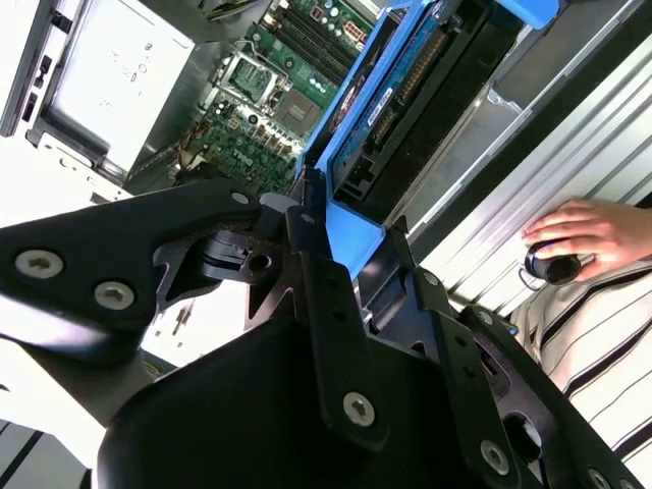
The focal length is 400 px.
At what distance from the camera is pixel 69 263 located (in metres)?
0.067

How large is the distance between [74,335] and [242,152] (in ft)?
1.463

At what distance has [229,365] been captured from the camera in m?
0.068

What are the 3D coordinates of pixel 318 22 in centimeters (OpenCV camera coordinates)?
(-0.6, -22.7, 41.5)

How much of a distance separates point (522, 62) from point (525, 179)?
0.478 feet

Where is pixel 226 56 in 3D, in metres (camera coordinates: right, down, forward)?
(-0.103, -0.196, 0.422)

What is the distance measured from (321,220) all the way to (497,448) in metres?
0.073

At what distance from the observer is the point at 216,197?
104mm

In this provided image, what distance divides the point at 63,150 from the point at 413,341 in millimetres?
349

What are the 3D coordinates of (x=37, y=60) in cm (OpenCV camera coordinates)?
(-21.9, -13.9, 30.5)

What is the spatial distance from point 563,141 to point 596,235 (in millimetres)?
121

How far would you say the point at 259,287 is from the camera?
0.114m

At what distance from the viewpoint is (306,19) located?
0.414 m

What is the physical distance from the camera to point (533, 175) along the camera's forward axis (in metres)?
0.504

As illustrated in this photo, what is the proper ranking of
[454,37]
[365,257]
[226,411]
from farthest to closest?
[365,257]
[454,37]
[226,411]

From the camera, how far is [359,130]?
0.501 feet

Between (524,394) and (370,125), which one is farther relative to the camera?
(370,125)

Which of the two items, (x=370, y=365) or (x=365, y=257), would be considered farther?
(x=365, y=257)

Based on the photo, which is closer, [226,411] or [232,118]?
[226,411]

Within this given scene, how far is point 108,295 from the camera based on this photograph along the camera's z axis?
66 millimetres

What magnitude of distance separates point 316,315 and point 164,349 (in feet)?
2.178

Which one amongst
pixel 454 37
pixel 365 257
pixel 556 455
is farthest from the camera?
pixel 365 257

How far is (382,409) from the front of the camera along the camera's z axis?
0.067m
